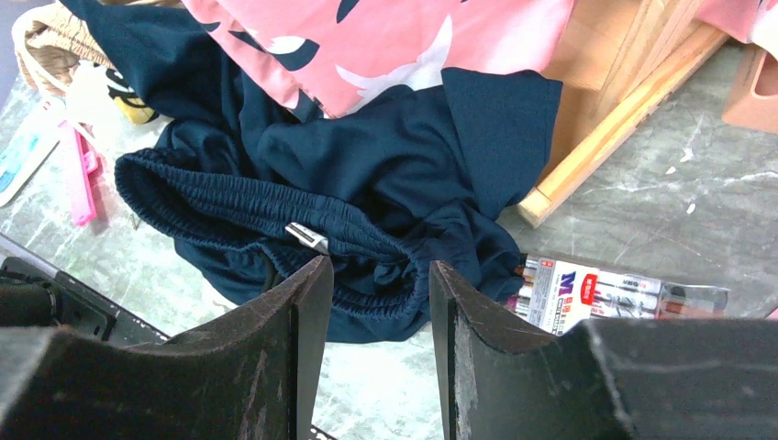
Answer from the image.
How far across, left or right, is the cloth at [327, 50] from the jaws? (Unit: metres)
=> left: 0.035 metres
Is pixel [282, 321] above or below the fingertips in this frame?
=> below
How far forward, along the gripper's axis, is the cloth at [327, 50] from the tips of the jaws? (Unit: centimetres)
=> 14.4 centimetres
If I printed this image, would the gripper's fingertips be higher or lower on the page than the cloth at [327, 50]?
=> lower
